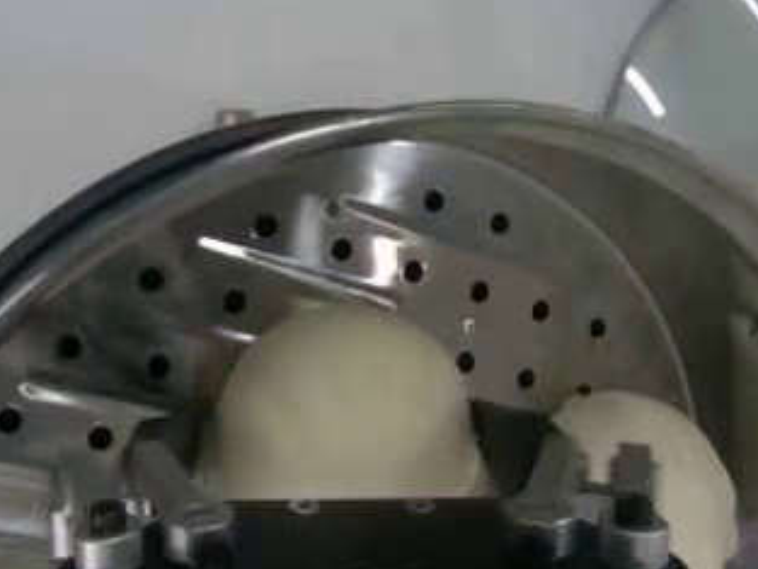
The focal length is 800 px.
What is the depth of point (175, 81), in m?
0.37
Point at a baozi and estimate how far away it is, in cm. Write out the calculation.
Pixel: (342, 410)
Endpoints: (218, 404), (467, 398)
Apparent size = √((467 - 218)² + (404 - 398)²) = 249 px
Physical size ≈ 7.4 cm
Distance from the camera = focal length × physical size / apparent size = 800 × 7.4 / 249 = 23.8 cm
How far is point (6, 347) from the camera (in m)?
0.21
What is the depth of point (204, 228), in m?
0.22
